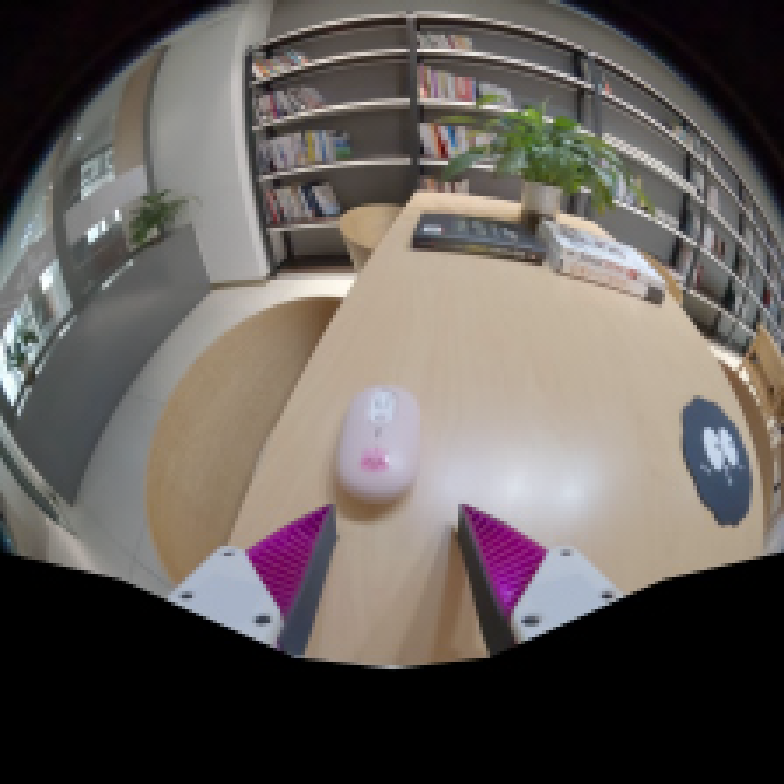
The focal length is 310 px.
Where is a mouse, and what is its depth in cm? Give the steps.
Location: (379, 435)
Edge pixels: (341, 444), (418, 444)
Apparent size = 418 - 341 = 77 px
Physical size ~ 5.4 cm
Depth = focal length * physical size / apparent size = 310 * 5.4 / 77 = 21.7 cm
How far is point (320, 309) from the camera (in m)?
0.466
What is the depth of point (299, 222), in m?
1.855
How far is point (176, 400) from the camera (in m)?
0.314
